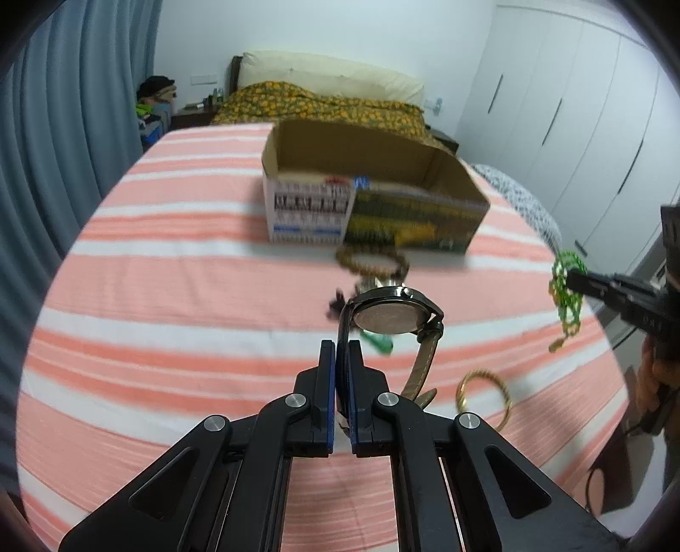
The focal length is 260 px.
How far does point (234,392) lie from the point of view of this shot, in inches? Roughly is fine. Leave out the unit. 7
How far does point (206,107) lie from the point of view of this shot, in inches? Roughly is fine. Leave out the unit. 68
How far does point (249,278) lie from the point of view of this shot, in inches? Roughly is fine. Leave out the unit. 10
How far does point (333,474) lie from the point of view of this shot, in inches? Roughly is fine. Leave out the unit. 6
